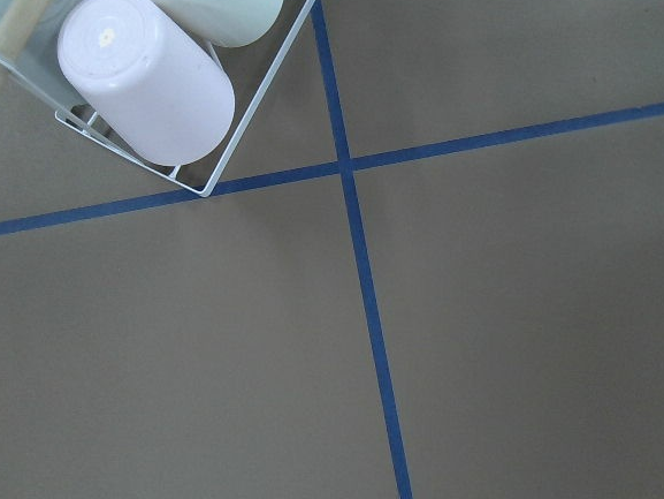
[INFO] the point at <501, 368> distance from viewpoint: 0.398 m
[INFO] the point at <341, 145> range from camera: 0.420 m
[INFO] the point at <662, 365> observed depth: 0.395 m
